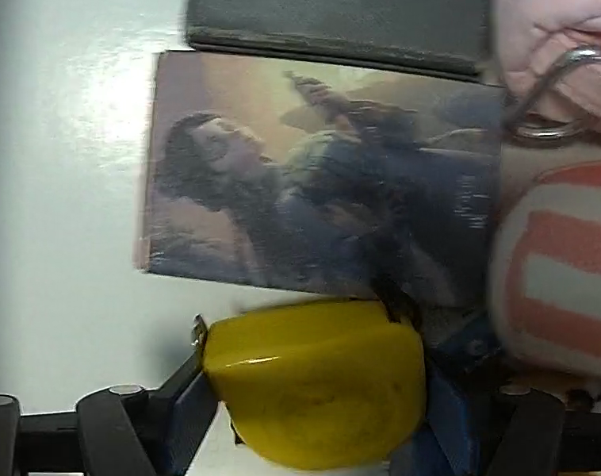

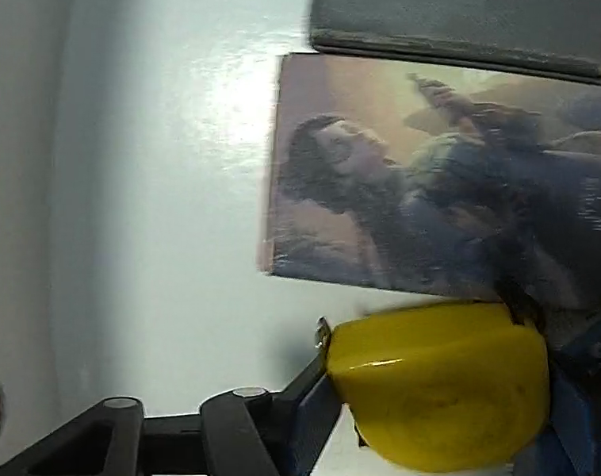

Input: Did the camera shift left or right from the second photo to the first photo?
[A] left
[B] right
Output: B
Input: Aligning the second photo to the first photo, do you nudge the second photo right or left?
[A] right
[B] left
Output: B
